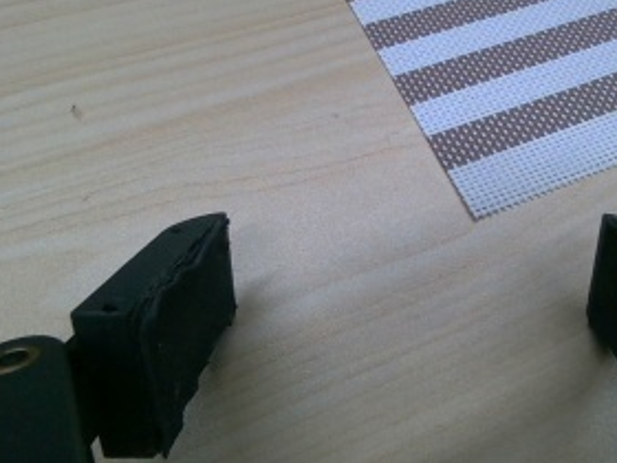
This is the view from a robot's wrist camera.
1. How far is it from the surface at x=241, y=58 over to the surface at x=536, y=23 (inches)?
about 3.6 inches
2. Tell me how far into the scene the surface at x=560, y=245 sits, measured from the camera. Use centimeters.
about 10.6 centimeters
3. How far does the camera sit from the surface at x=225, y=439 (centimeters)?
about 9.7 centimeters
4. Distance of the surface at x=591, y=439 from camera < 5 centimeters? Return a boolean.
false
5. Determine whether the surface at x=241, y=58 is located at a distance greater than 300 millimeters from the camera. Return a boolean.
false
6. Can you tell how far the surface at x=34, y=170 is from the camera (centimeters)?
about 13.3 centimeters
